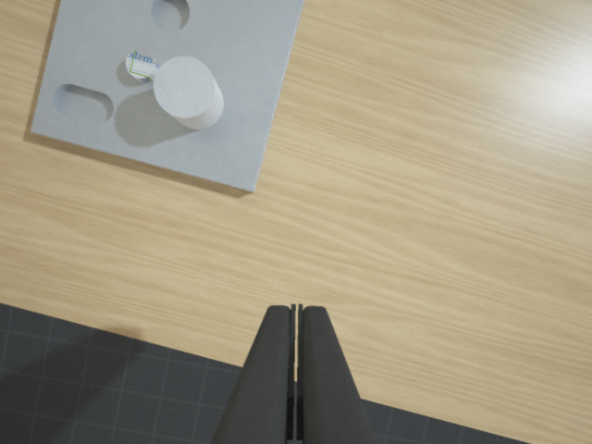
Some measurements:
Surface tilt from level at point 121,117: 0°
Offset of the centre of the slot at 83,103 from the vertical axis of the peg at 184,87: 5.1 centimetres
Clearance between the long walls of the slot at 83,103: 1.4 centimetres
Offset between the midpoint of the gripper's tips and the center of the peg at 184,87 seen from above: 9.1 centimetres
